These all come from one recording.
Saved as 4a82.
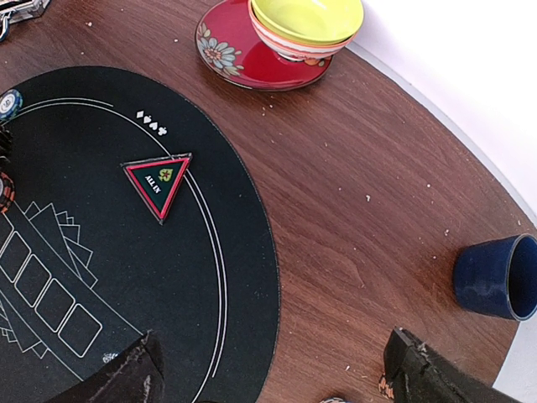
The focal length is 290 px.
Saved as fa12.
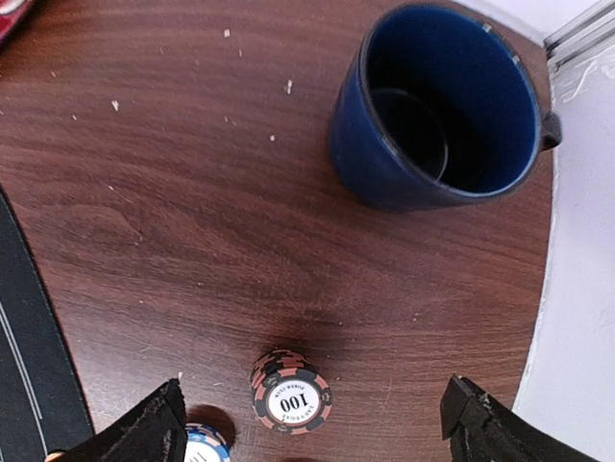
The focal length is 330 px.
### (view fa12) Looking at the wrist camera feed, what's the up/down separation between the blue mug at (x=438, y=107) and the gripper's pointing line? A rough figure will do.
83 millimetres up

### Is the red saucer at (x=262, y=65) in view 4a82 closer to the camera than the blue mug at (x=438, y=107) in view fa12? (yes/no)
no

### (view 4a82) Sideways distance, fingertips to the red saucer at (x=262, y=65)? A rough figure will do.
14 millimetres to the left

